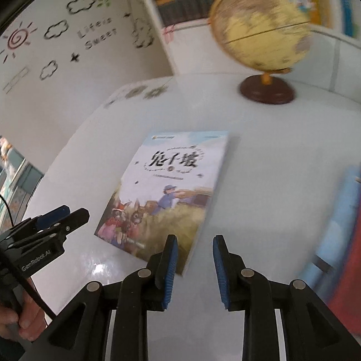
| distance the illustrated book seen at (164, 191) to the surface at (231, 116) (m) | 0.191 |
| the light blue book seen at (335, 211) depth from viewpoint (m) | 0.142 |
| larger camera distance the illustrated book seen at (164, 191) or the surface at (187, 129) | surface at (187, 129) |
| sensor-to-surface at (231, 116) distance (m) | 0.300 |
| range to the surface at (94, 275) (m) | 0.203 |
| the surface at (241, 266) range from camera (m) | 0.075 |
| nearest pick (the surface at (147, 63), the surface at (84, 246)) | surface at (84, 246) |
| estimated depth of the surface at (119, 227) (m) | 0.235 |
